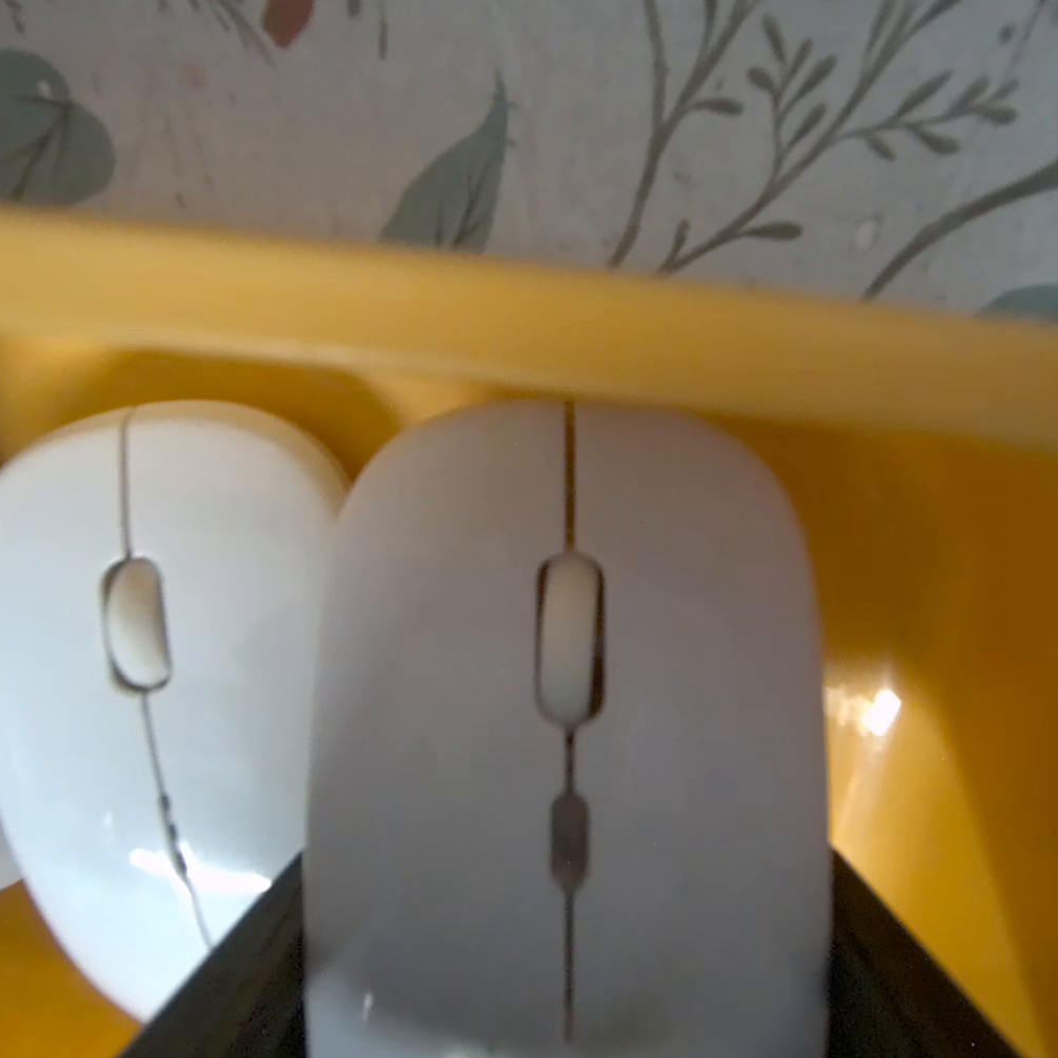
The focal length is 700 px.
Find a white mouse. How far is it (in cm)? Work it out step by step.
Location: (147, 534)
Opposite edges: (98, 986), (167, 404)
Span in pixels = √((167 - 98)² + (986 - 404)²) = 586 px
Real span ≈ 8.3 cm
Distance from the camera = focal length · real span / span in pixels = 700 · 8.3 / 586 = 9.9 cm
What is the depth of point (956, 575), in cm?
10.0
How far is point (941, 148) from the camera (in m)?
0.093
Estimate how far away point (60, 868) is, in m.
0.098
